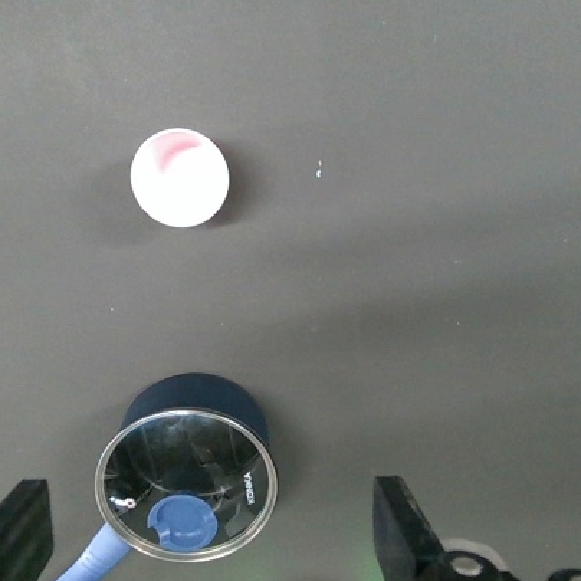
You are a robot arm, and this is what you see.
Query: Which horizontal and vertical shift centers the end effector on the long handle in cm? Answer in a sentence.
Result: Pointing the fingers straight at the long handle calls for a shift of 12.8 centimeters to the left and 20.9 centimeters down.
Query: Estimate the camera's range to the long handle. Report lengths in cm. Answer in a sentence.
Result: The distance between the camera and the long handle comes out to 54.1 centimeters.
